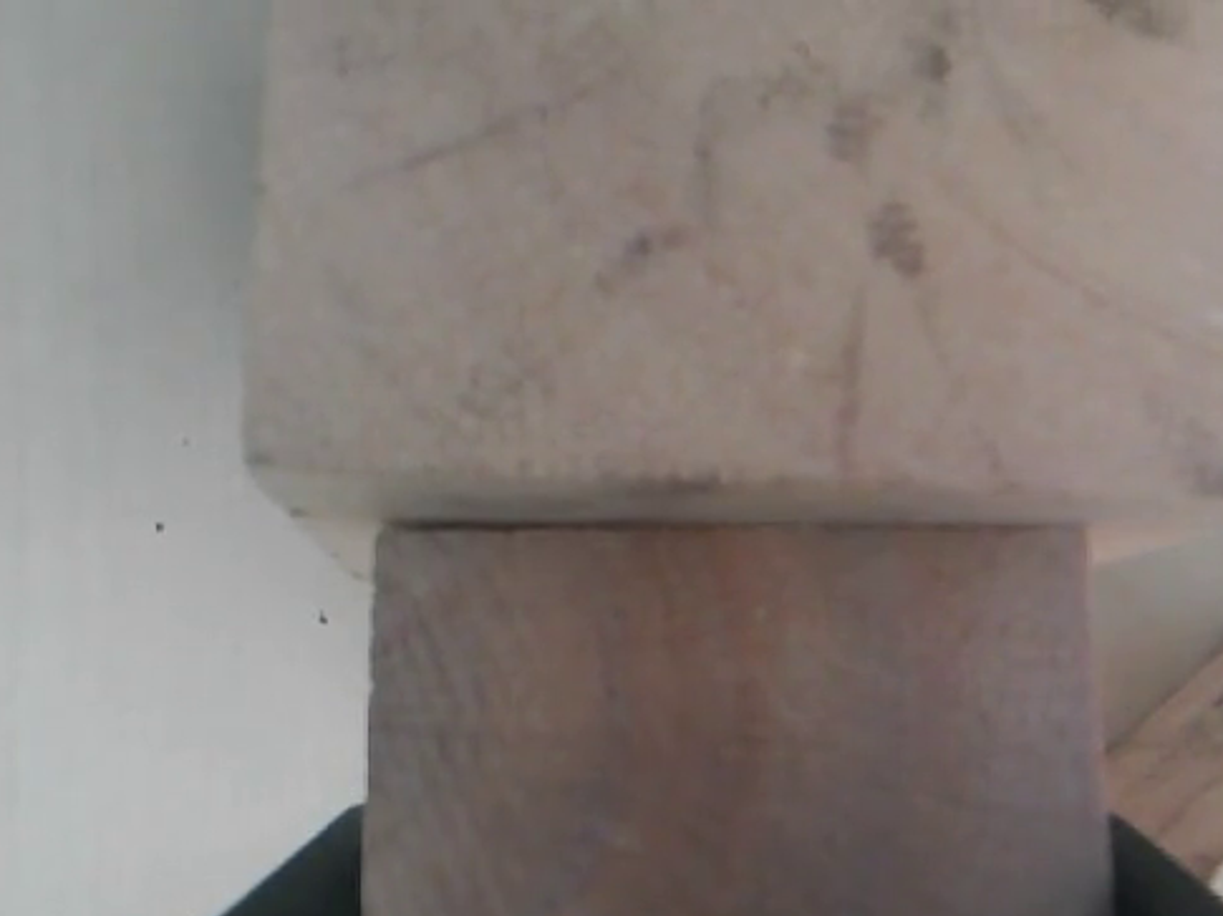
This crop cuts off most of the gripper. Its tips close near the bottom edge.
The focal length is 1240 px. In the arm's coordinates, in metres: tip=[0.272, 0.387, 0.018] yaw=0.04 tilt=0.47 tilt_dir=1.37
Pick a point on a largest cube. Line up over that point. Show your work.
Largest cube: at (785, 251)
Where the gripper would land: (722, 885)
Error right in the picture ≈ -0.001 m
Error up in the picture ≈ 0.051 m
Picture right, in the arm's axes = (cos(yaw), sin(yaw)) = (cos(0.04), sin(0.04)) = (0.999, 0.040)
Picture up, in the arm's axes = (-sin(yaw), cos(yaw)) = (-0.040, 0.999)
Move = error right · picture right + error up · picture up = -0.001 · (0.999, 0.040) + 0.051 · (-0.040, 0.999) = (-0.003, 0.051) m
New position = tip + move = (0.272, 0.387) + (-0.003, 0.051) = (0.269, 0.438) m
Distance to move = √((-0.003)² + 0.051²) = 0.051 m
Lined up already (within 0.02 m)? 0.051 ≥ 0.02, so no
